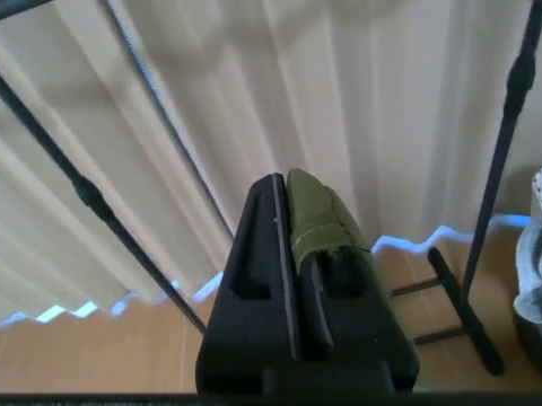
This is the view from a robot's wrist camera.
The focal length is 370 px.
**Question:** Compute the norm of the vector from the spot at pixel <32, 204> to the spot at pixel <304, 41>. In millimeters, please.
**Answer:** approx. 869mm

**Question:** Say whether the spot at pixel <446, 36> sits closer to the lens than the spot at pixel <209, 211> does.
**Answer:** yes

**Question:** Range to the spot at pixel <304, 41> (millimeters)?
**Answer:** approx. 734mm

**Question:** Report the depth value at the spot at pixel <32, 204>. In millimeters, please.
**Answer:** approx. 1027mm

**Question:** How far from the spot at pixel <446, 36> is the spot at pixel <412, 325> (millimeters)?
**Answer:** approx. 808mm

**Question:** What's the distance from my viewpoint to the spot at pixel <412, 325> (millimeters)?
**Answer:** approx. 1131mm

